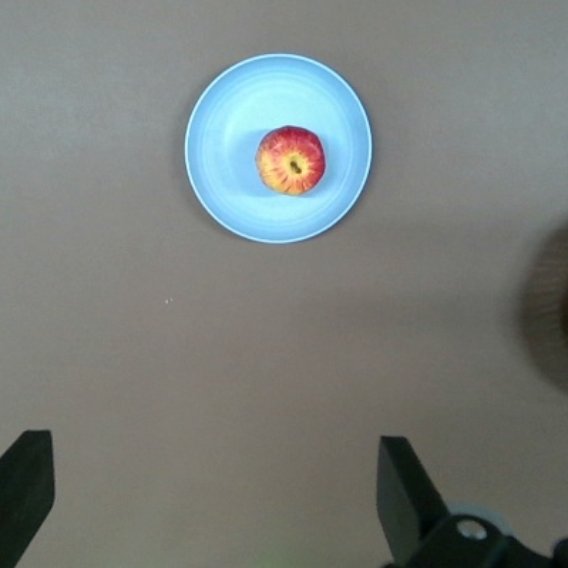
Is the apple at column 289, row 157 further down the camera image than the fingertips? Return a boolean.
False.

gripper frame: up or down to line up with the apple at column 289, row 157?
The gripper should go up.

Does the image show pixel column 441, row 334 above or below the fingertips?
In the image, pixel column 441, row 334 is above the fingertips.

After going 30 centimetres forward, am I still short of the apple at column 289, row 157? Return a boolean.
True

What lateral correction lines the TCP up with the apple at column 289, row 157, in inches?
From here, 2 inches to the right.

